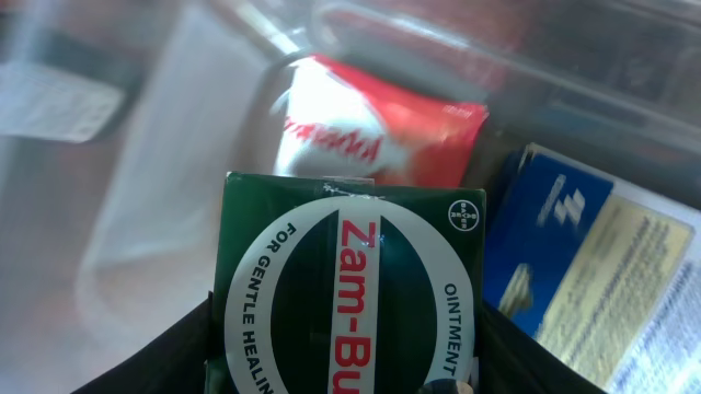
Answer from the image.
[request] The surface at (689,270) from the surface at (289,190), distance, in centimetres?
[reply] 13.1 centimetres
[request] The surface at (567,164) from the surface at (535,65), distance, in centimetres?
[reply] 5.0 centimetres
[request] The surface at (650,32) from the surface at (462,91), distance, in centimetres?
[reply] 7.4 centimetres
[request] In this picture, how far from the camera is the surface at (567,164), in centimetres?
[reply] 12.5 centimetres
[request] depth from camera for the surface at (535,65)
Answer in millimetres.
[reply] 148 millimetres
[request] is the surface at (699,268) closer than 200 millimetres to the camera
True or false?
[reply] true
